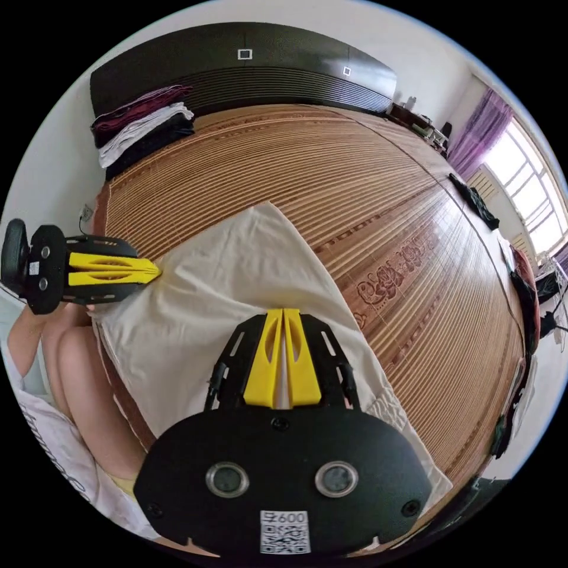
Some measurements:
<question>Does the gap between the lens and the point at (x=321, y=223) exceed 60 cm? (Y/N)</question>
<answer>N</answer>
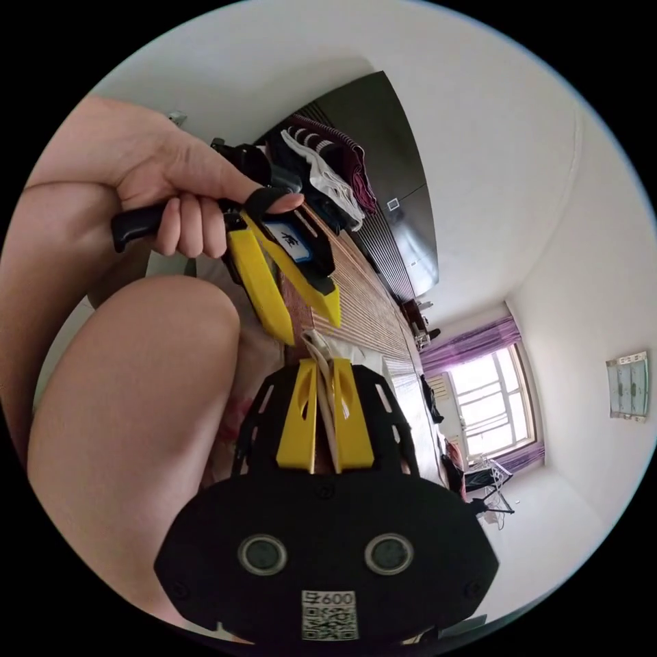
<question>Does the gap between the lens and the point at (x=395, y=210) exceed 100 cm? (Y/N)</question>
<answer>Y</answer>
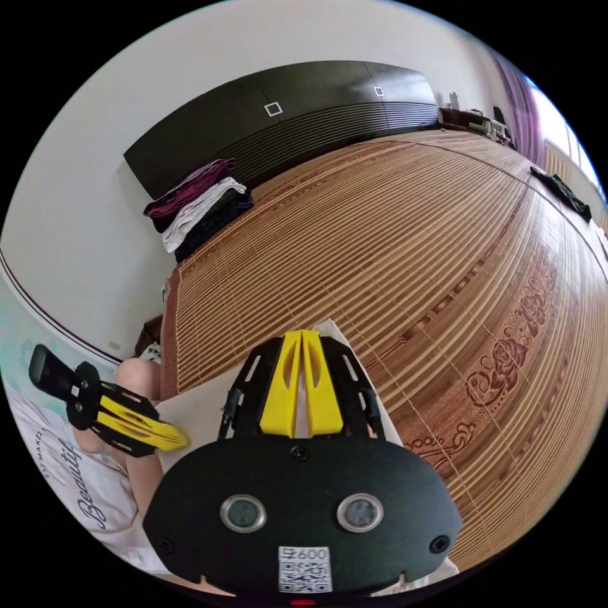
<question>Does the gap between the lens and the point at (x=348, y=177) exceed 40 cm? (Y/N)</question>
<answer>Y</answer>
